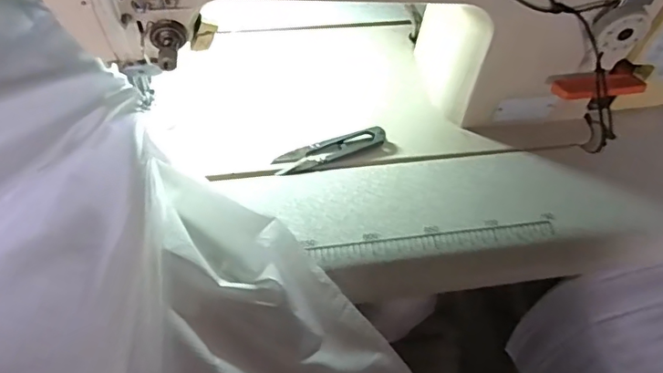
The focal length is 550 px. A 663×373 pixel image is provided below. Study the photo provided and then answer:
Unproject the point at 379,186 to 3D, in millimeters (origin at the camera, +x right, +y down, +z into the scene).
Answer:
(41, -1, 477)

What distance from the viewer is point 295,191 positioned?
46.5 cm

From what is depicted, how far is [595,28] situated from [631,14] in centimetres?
2.5

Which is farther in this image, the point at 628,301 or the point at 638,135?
the point at 628,301

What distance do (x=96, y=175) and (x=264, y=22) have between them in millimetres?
250

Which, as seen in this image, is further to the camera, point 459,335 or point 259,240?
point 459,335

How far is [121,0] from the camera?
0.35m

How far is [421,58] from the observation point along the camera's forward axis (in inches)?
21.77

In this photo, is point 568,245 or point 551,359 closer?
point 568,245

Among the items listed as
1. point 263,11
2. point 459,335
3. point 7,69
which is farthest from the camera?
point 459,335

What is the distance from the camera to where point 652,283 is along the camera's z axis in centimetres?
65.3

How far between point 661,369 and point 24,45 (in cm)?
70.2

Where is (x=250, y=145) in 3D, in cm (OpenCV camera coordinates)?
(-7.5, -3.8, 50.2)

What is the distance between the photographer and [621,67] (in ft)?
1.57

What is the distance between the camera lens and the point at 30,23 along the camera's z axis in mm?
477

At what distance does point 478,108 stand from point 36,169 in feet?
1.22

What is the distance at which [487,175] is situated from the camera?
491mm

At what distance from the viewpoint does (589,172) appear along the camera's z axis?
51.2 cm

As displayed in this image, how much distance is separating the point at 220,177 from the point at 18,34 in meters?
0.21

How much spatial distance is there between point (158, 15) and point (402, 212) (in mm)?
244

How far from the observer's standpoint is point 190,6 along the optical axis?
0.37 metres

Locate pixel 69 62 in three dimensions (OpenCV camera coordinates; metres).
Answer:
(-0.228, -0.108, 0.471)

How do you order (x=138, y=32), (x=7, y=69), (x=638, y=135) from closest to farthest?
(x=138, y=32) < (x=7, y=69) < (x=638, y=135)
